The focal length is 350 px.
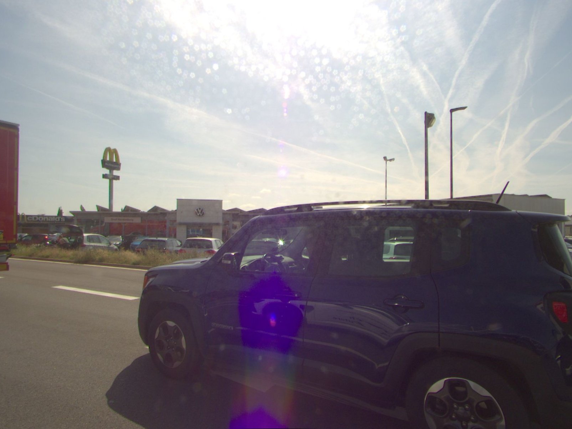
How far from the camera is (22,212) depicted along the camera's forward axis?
879 cm

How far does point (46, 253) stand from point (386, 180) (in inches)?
1292

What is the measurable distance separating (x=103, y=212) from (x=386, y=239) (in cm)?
3853

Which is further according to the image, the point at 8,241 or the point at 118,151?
the point at 118,151

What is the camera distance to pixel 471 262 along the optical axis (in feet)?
7.42

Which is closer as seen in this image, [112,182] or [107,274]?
[107,274]

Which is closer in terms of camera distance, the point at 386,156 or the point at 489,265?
the point at 489,265

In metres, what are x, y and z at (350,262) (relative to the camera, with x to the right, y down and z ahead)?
(0.63, 0.46, 3.47)

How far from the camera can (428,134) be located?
339 inches

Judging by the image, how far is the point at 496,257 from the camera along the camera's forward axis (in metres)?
2.21

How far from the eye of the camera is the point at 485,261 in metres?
2.20

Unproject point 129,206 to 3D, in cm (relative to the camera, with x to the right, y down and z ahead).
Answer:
(-1633, -78, 3617)

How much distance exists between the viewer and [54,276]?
1034 cm

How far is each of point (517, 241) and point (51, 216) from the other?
6130 centimetres

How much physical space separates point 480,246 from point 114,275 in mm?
10667

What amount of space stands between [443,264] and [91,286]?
8.84 meters

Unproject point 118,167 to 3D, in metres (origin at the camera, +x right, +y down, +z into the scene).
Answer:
(-25.36, -6.86, 52.39)

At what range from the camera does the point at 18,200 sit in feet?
28.3

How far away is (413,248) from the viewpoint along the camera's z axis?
7.73 feet

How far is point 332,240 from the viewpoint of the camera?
107 inches

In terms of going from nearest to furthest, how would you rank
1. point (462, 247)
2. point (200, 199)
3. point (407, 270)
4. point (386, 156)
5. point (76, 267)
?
1. point (462, 247)
2. point (407, 270)
3. point (76, 267)
4. point (200, 199)
5. point (386, 156)

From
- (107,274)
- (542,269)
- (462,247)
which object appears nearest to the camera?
(542,269)

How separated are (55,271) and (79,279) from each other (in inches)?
87.3
